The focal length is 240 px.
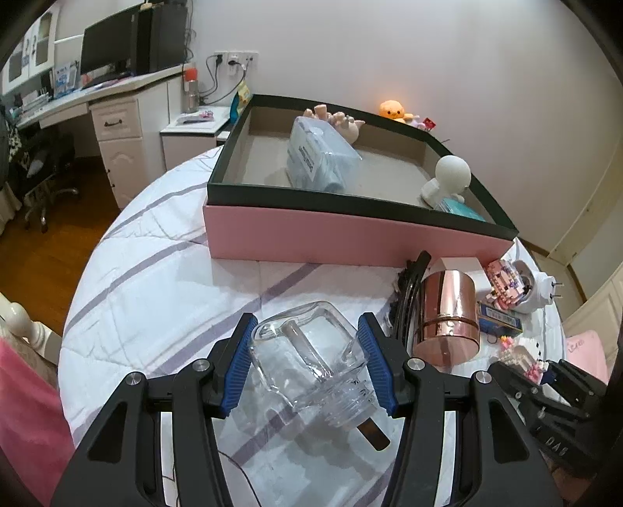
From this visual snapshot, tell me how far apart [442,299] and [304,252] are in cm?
9.7

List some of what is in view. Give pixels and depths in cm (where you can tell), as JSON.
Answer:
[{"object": "clear plastic case", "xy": [321, 162]}, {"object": "pale pink toy animal", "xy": [339, 121], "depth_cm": 26.7}, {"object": "monitor", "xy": [105, 59]}, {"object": "clear glass bottle", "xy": [312, 367]}]

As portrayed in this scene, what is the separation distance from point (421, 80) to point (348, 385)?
1478mm

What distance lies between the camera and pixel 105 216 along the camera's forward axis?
1.023 meters

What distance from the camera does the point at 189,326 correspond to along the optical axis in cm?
12.1

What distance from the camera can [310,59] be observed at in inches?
36.91

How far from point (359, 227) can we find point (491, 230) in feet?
0.433

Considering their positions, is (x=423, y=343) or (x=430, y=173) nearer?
(x=423, y=343)

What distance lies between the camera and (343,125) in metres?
0.270

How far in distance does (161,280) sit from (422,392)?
153 mm

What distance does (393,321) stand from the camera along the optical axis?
14.9 cm

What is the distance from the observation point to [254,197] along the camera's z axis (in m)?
0.128

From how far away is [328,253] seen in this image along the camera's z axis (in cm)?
16.6

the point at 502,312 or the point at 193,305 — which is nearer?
the point at 193,305

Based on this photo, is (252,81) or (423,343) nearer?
(423,343)

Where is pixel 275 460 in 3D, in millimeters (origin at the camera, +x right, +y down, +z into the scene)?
(-15, 99, 84)

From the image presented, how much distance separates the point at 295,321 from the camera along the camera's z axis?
0.119 meters

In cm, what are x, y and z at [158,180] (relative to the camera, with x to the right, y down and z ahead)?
(-15.2, -7.8, 20.6)
